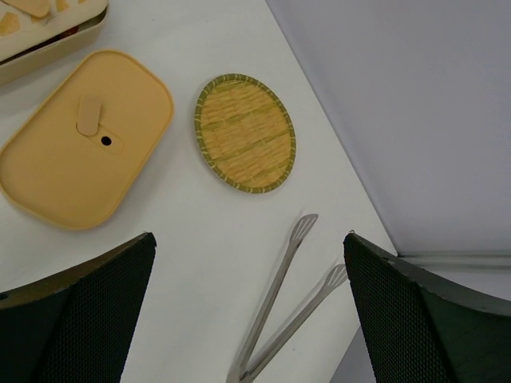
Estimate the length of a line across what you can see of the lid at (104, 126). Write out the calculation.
True span ≈ 18.5 cm
Opposite edges: (30, 211), (151, 74)
Span in the image = √((151 - 30)² + (211 - 74)²) = 183 px
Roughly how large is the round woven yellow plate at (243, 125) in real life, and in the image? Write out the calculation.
True span ≈ 17.6 cm
Opposite edges: (216, 77), (272, 189)
Span in the image = √((272 - 216)² + (189 - 77)²) = 125 px
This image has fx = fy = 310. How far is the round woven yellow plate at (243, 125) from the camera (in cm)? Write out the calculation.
Depth = focal length · true span / span in the image = 310 · 17.6 / 125 = 43.6 cm
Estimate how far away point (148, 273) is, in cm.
14.1
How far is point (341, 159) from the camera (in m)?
0.61
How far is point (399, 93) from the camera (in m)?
0.51
